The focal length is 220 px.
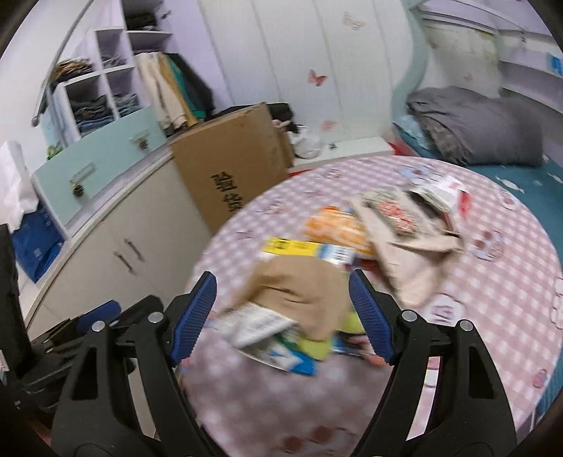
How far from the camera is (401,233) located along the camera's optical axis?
0.636 feet

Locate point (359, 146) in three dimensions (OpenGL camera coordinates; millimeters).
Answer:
(508, 464, -1325)

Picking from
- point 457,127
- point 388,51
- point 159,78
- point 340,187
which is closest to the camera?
point 340,187

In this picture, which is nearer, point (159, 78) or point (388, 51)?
point (159, 78)

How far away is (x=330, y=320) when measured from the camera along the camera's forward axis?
15.5 centimetres

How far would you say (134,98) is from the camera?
84.7cm

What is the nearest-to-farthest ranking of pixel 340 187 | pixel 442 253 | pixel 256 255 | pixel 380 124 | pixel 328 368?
pixel 328 368 < pixel 442 253 < pixel 256 255 < pixel 340 187 < pixel 380 124

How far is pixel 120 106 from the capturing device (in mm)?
747

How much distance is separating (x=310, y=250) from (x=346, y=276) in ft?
0.151

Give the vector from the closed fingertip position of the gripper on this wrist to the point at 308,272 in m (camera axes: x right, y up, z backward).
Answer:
(0.019, -0.007, -0.036)

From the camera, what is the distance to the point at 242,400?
0.461 feet

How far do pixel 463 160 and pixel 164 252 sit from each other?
1.447 m

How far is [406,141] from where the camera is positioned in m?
1.179

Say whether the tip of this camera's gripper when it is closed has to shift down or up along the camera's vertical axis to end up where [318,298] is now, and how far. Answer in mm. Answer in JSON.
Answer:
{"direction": "down", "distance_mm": 26}

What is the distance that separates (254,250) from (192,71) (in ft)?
4.547

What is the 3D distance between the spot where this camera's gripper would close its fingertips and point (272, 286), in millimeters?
44

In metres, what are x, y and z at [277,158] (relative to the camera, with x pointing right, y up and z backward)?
(-0.028, 0.291, -1.071)

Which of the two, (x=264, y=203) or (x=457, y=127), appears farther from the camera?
(x=457, y=127)

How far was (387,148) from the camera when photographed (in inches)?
47.04

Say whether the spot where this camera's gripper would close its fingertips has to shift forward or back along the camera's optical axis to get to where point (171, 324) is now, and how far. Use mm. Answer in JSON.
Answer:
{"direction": "back", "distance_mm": 61}

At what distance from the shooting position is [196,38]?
1037 mm

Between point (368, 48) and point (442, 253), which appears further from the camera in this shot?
point (368, 48)

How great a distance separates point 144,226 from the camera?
760 millimetres

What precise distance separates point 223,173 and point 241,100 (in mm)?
757

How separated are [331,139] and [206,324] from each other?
1503 millimetres

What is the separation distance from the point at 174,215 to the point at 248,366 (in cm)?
92.5

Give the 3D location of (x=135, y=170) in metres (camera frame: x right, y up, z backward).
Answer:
(-0.693, 0.213, -0.833)
